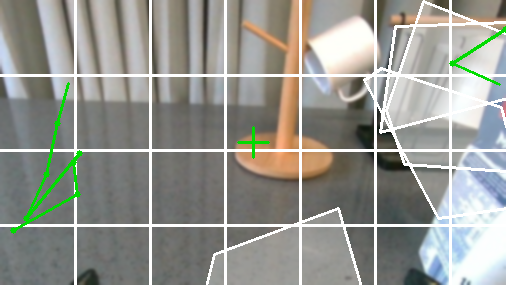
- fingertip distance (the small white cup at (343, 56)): 40.6 centimetres
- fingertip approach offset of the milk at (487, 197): 15.2 centimetres
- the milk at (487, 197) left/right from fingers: 18.1 centimetres to the right
